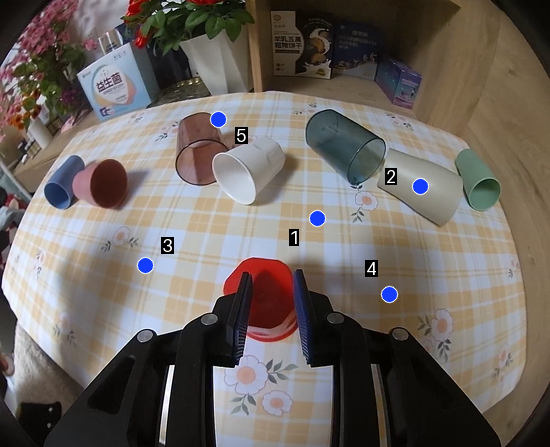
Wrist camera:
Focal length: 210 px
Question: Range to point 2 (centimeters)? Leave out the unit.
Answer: 19.8

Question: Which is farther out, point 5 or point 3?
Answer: point 5

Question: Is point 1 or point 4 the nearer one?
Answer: point 4

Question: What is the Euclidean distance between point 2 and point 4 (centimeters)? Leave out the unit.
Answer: 12.8

